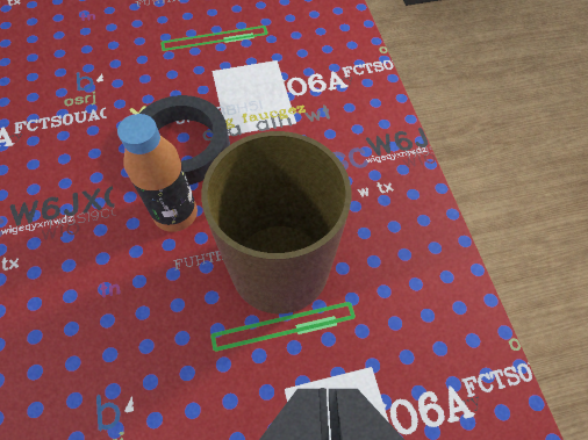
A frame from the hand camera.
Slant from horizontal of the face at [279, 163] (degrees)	88°
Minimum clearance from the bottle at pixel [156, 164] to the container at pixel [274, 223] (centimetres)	5.2 cm
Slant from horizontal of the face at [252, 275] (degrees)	88°
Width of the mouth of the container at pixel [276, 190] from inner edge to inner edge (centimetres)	9.9 cm
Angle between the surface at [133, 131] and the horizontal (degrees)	0°
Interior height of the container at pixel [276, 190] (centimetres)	13.8 cm
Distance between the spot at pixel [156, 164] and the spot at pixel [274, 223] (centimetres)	13.6 cm
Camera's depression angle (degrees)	61°
